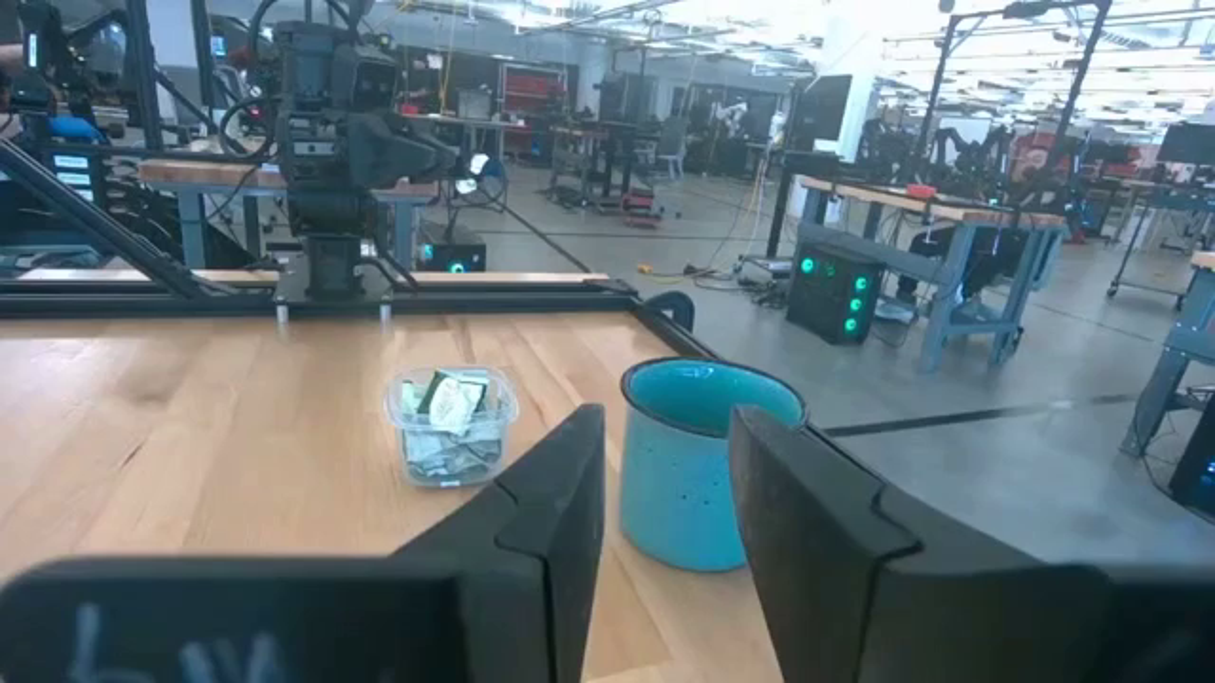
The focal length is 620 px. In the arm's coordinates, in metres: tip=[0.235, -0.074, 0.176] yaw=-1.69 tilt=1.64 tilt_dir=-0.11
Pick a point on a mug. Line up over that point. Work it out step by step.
Mug: at (701, 461)
Spot straight below the gripper: below the image
Offset right in the image: about 0.051 m
Offset up in the image: about 0.195 m
Image right, in the arm's axes = (cos(yaw), sin(yaw)) = (cos(-1.69), sin(-1.69)) = (-0.119, -0.993)
Image up, in the arm's axes = (-sin(yaw), cos(yaw)) = (0.993, -0.119)
Move = offset right * image right + offset up * image up = 0.051 * (-0.119, -0.993) + 0.195 * (0.993, -0.119) = (0.188, -0.074) m
Target = tip + move = (0.235, -0.074) + (0.188, -0.074) = (0.423, -0.148) m
Distance to move = sqrt(0.188^2 + (-0.074)^2) = 0.202 m
Lined up to begin with (within 0.02 m)? 0.202 >= 0.02, so no
